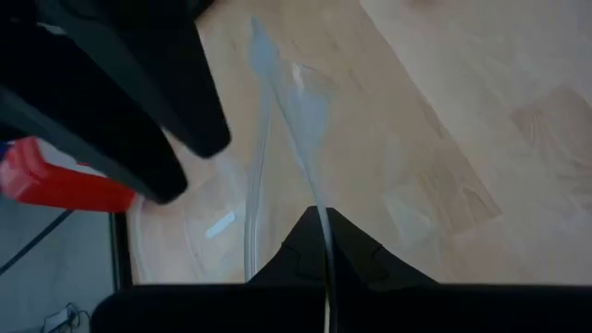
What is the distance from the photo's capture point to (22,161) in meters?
0.331

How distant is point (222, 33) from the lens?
1.502ft

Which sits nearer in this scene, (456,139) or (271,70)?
(456,139)

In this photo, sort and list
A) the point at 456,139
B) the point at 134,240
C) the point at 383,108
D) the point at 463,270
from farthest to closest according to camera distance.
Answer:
the point at 134,240 → the point at 383,108 → the point at 456,139 → the point at 463,270

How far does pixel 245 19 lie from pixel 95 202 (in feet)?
1.102

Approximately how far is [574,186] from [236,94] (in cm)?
36.5

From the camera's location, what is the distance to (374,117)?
29.9 cm

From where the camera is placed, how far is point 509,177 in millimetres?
229

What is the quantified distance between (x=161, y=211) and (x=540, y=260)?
0.446 metres

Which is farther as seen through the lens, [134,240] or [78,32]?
[134,240]

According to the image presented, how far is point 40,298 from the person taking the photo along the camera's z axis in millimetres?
2316

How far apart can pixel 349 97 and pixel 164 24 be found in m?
0.263

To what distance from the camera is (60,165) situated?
1.135ft

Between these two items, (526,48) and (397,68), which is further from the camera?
(397,68)

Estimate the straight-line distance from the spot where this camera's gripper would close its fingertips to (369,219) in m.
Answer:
0.182

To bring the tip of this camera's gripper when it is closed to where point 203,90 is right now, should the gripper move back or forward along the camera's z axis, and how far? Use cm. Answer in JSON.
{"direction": "back", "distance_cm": 3.1}

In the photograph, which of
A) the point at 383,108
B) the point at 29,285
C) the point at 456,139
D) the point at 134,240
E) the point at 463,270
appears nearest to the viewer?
the point at 463,270

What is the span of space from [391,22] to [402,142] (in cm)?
13.2

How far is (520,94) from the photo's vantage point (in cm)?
23.6

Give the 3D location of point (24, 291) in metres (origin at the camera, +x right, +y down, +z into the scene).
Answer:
(-2.284, 1.020, 2.481)

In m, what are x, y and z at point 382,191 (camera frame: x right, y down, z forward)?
(0.079, 0.021, 0.279)

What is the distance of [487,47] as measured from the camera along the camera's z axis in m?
0.256

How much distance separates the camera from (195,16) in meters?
0.504

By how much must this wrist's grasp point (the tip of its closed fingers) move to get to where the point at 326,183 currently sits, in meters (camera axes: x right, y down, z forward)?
(0.020, -0.005, 0.202)

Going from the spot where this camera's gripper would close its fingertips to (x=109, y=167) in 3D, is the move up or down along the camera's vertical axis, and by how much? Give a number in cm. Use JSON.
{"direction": "up", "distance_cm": 2.0}

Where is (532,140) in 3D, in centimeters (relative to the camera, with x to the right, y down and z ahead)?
(17.9, -2.3, 22.6)

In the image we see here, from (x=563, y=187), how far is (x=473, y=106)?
88mm
